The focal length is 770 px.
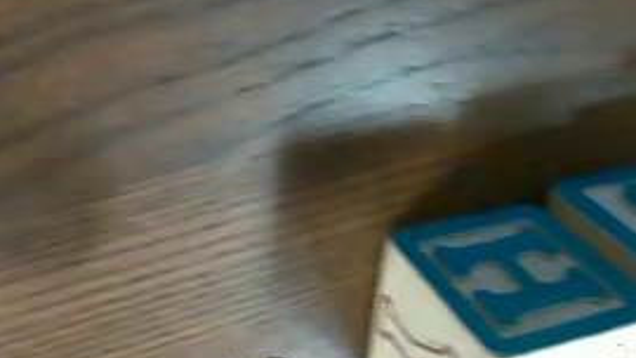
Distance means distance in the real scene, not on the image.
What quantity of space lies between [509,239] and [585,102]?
27mm

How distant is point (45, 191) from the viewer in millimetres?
97

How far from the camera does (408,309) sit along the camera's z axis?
0.401 feet

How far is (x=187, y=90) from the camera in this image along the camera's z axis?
9.8cm

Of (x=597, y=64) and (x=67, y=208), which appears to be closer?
(x=67, y=208)

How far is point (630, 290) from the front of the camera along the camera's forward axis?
0.119 metres

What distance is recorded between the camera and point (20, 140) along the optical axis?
0.302 feet

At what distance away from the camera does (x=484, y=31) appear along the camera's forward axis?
11.4 cm

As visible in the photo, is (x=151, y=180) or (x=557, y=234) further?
(x=557, y=234)

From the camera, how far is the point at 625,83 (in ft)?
0.433

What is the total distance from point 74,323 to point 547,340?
0.218 ft

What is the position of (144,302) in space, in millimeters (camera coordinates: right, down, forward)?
(-26, 18, 113)

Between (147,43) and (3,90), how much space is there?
0.059 ft

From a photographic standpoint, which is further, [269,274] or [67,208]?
[269,274]

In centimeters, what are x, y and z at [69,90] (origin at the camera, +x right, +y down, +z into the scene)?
(-3.1, -1.1, 9.1)

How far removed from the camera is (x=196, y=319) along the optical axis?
0.118m

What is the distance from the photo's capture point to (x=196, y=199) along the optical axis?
0.107 metres

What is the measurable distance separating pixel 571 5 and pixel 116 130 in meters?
0.071

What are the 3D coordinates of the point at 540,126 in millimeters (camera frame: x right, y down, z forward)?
(36, -9, 129)
